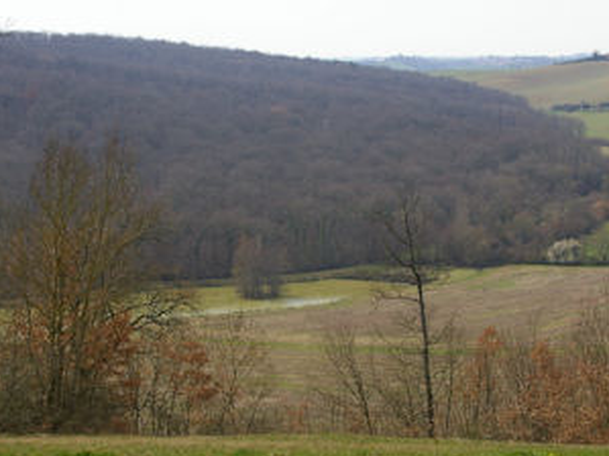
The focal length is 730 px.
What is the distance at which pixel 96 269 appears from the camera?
3307cm

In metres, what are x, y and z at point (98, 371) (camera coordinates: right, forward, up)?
(-9.05, 32.16, -6.34)

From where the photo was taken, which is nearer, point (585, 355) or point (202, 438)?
point (202, 438)

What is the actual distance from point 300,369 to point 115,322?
99.3 feet

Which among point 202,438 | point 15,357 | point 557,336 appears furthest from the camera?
point 557,336

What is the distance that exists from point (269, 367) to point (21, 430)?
29.4 m

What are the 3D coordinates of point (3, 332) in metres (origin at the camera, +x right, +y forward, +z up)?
(-12.91, 31.43, -4.52)

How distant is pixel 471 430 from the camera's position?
136ft

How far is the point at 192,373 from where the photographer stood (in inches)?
1574

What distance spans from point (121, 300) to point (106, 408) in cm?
562

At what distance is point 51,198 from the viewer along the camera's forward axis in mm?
32289

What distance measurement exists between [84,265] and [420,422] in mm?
20609

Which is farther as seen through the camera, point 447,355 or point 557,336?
point 557,336

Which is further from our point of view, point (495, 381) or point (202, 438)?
point (495, 381)

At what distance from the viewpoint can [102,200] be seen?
1390 inches

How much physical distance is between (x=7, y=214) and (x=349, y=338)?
90.1 ft

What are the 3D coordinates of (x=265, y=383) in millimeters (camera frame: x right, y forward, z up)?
(-2665, 50261, -10777)

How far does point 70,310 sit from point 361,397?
737 inches

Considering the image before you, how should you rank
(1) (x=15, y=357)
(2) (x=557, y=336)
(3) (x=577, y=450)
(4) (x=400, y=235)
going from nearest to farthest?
(3) (x=577, y=450) → (1) (x=15, y=357) → (4) (x=400, y=235) → (2) (x=557, y=336)

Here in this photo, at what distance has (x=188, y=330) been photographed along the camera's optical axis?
1670 inches

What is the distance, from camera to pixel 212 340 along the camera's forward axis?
158ft

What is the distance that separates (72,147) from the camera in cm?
3597

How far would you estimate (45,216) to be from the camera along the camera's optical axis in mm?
32697
